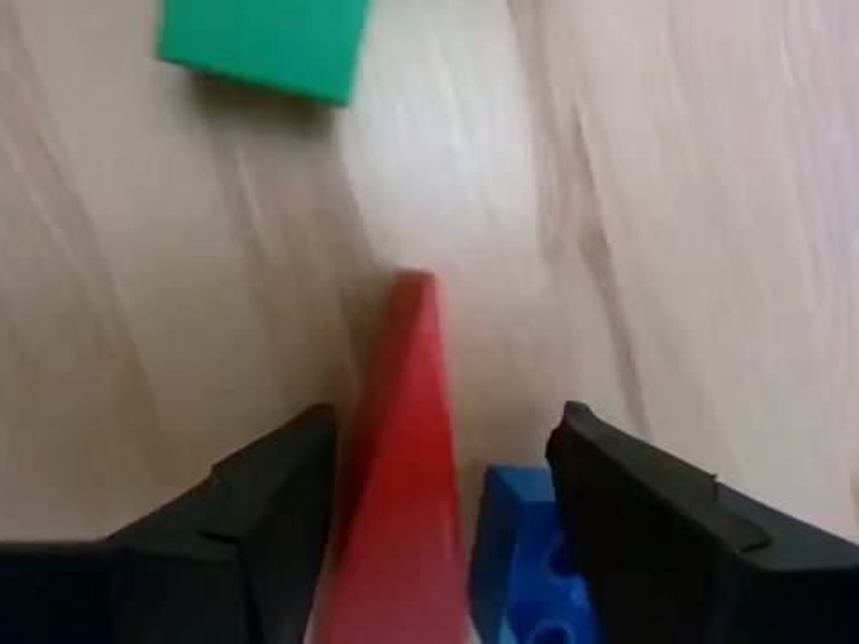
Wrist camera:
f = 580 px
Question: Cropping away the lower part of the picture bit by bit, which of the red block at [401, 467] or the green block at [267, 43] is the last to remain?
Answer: The green block

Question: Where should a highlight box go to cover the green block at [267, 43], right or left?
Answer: Left

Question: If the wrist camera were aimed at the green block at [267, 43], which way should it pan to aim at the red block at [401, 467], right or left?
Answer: Right

